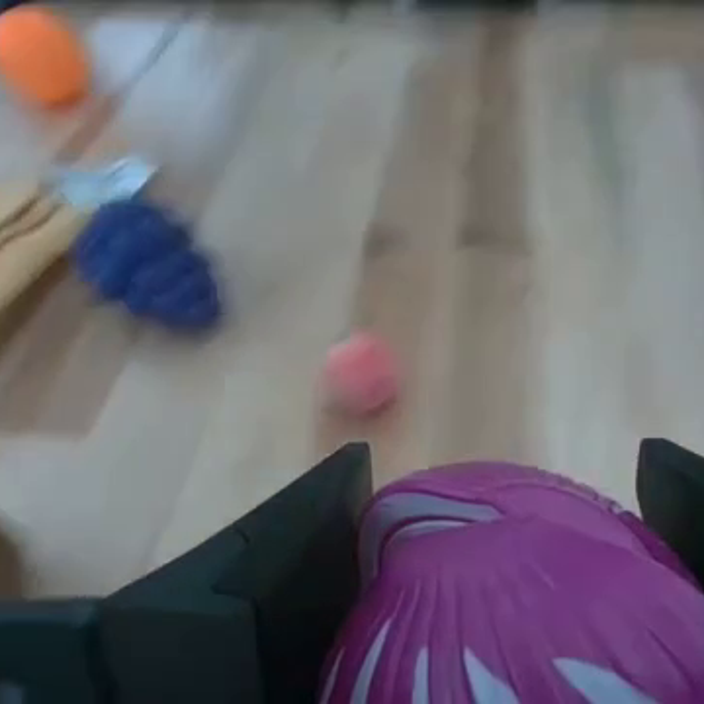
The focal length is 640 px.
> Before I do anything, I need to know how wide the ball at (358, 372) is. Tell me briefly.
Maybe 2.6 cm.
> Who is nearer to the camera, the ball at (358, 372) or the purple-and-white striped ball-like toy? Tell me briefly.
The purple-and-white striped ball-like toy, by the look of it.
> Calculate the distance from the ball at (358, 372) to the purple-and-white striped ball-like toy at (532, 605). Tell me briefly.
That's roughly 17.3 cm.
